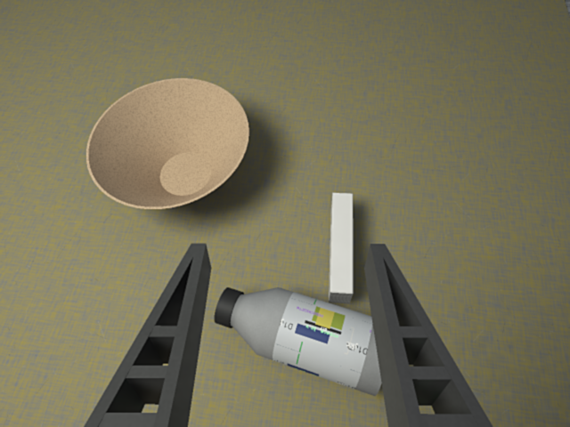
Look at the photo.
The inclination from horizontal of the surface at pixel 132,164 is 51 degrees.
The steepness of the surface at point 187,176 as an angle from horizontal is 0 degrees.
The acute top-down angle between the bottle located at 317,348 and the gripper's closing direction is 18 degrees.
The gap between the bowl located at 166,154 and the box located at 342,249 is 8.7 cm.
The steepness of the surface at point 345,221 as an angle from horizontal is 0 degrees.
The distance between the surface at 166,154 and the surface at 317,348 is 25.8 cm.
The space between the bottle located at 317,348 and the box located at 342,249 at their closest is 0.8 cm.
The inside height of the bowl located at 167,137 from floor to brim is 5.9 cm.
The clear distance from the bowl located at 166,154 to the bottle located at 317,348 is 7.6 cm.
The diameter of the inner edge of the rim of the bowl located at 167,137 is 14.4 cm.
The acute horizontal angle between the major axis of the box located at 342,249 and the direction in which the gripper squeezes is 86 degrees.
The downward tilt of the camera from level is 62 degrees.
